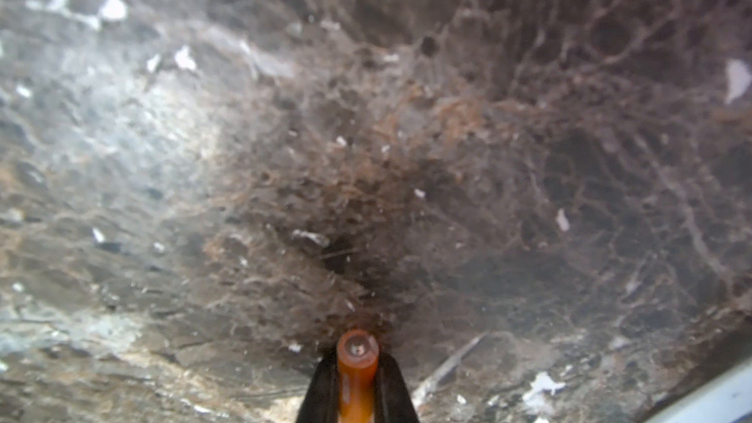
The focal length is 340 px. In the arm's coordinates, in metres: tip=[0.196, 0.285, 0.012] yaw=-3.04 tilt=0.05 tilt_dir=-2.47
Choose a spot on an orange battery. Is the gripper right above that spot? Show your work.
Orange battery: pixel (355, 413)
Where the gripper would land: (349, 375)
Offset right in the image ≈ 0.002 m
Offset up in the image ≈ -0.002 m
Image right, in the arm's axes = (cos(yaw), sin(yaw)) = (cos(-3.04), sin(-3.04)) = (-0.995, -0.101)
Image up, in the arm's axes = (-sin(yaw), cos(yaw)) = (0.101, -0.995)
Move = offset right · image right + offset up · image up = 0.002 · (-0.995, -0.101) + (-0.002) · (0.101, -0.995) = (-0.002, 0.002) m
New position = tip + move = (0.196, 0.285) + (-0.002, 0.002) = (0.194, 0.287) m
Distance to move = √((-0.002)² + 0.002²) = 0.003 m
Lined up (within 0.02 m)? 0.003 < 0.02, so yes
